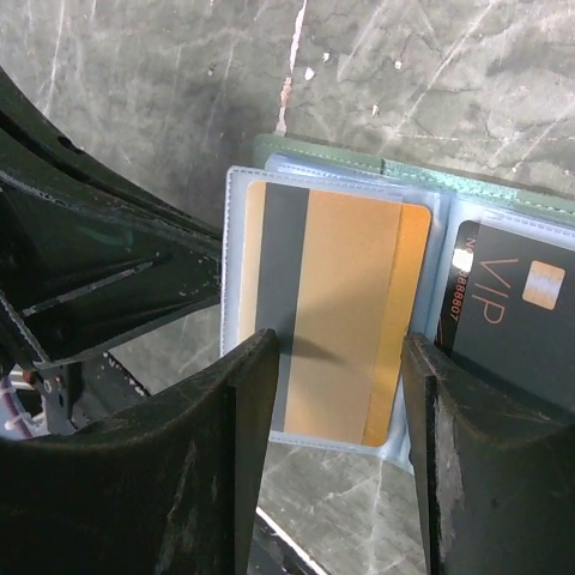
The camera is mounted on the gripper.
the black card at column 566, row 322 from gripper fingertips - 64 mm
